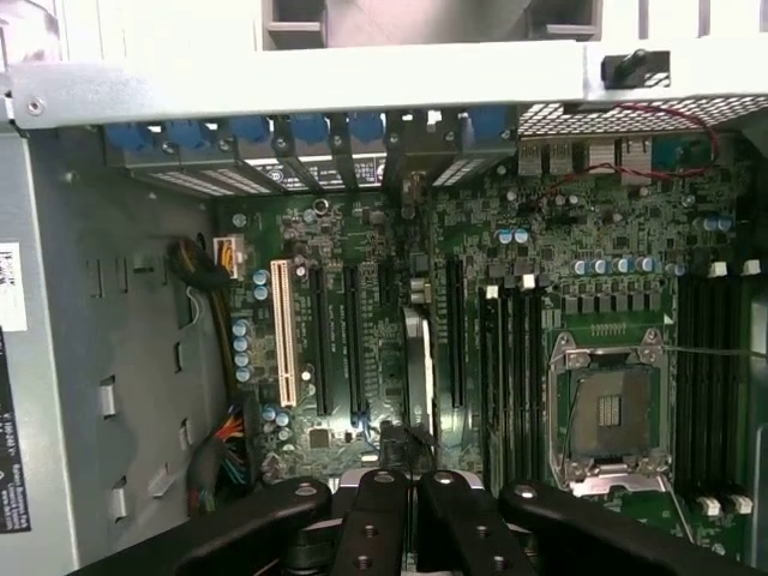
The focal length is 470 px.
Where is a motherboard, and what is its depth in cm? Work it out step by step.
Location: (519, 323)
Opposite edges: (233, 343), (738, 357)
Size in pixels = sqrt((738 - 233)**2 + (357 - 343)**2) = 505 px
Real size ~ 31.0 cm
Depth = focal length * real size / size in pixels = 470 * 31.0 / 505 = 28.9 cm
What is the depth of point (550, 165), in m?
0.27
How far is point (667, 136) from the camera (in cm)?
25.3
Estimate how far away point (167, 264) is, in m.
0.22
